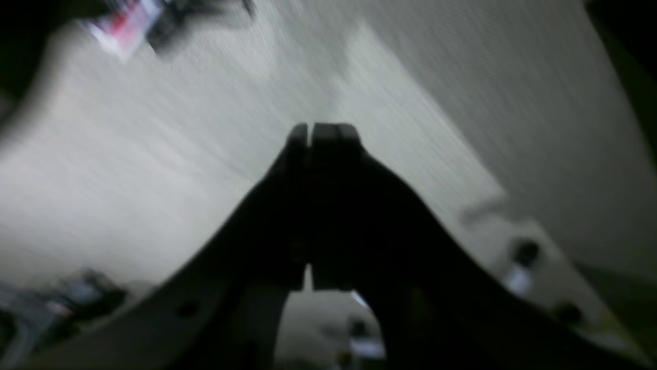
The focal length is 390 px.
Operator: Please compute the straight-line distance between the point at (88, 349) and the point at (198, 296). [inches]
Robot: ~0.6 in
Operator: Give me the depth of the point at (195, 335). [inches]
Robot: ~2.1 in
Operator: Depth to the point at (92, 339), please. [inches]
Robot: ~2.0 in
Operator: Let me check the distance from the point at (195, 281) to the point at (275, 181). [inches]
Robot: ~1.3 in
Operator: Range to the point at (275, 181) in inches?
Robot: ~3.6 in
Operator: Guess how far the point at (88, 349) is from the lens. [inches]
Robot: ~2.0 in
